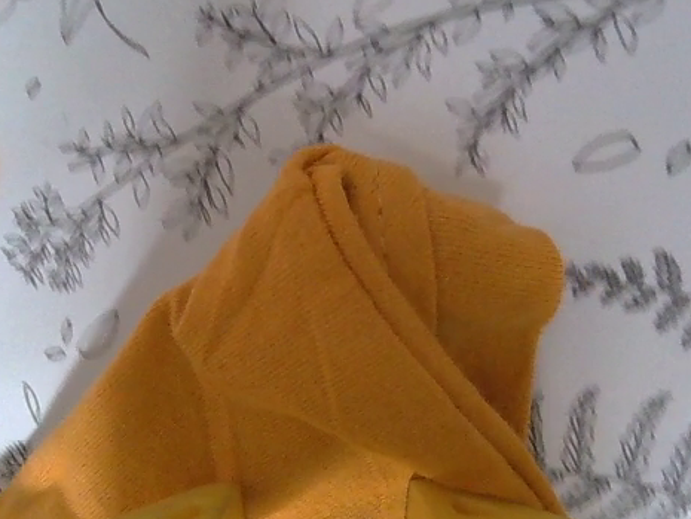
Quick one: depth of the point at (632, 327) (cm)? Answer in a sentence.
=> Measured from the camera, the point at (632, 327) is 8.5 cm away.
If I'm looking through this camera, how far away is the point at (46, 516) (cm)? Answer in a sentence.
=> From where the picture was taken, the point at (46, 516) is about 10.0 cm away.
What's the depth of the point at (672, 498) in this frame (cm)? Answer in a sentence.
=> From where the picture was taken, the point at (672, 498) is about 8.7 cm away.
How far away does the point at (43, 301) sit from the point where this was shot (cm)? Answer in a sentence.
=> The z-distance from the camera to the point at (43, 301) is 10.3 cm.
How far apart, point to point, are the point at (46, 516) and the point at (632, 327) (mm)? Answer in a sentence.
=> The straight-line distance between the point at (46, 516) and the point at (632, 327) is 103 mm.
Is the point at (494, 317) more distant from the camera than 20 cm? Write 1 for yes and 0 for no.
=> 0
